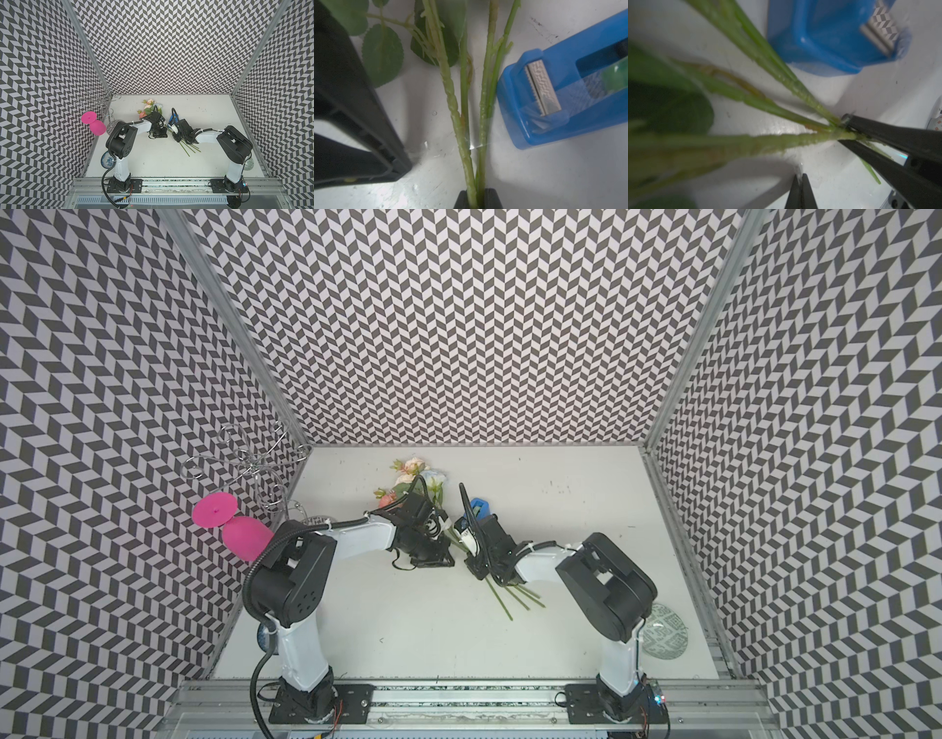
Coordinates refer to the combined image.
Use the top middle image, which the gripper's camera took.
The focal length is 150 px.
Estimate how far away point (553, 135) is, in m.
0.078
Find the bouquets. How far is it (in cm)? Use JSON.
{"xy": [448, 90], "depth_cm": 10.4}
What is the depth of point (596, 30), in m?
0.080
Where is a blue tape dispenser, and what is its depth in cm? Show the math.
Location: (590, 123)
Edges: (580, 32), (607, 127)
Apparent span = √((607 - 580)² + (127 - 32)²) = 99 px
Actual span ≈ 4.9 cm
Depth = focal length · actual span / apparent span = 150 · 4.9 / 99 = 7.4 cm
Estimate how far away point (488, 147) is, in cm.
10.4
